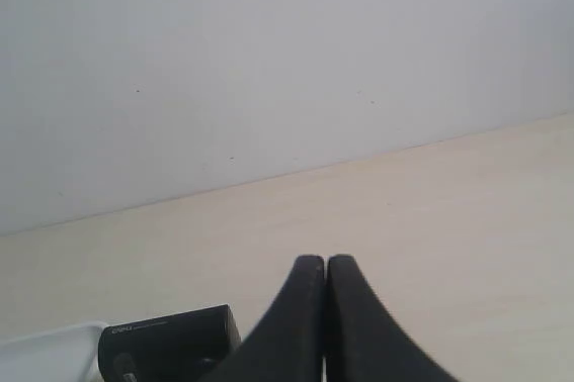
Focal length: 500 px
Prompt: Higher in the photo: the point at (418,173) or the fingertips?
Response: The point at (418,173)

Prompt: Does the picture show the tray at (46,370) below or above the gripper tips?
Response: Below

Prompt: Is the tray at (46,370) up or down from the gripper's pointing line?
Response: down

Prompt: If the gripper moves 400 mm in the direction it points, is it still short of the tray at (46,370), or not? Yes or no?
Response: No

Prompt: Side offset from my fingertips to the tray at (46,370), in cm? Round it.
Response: 24 left

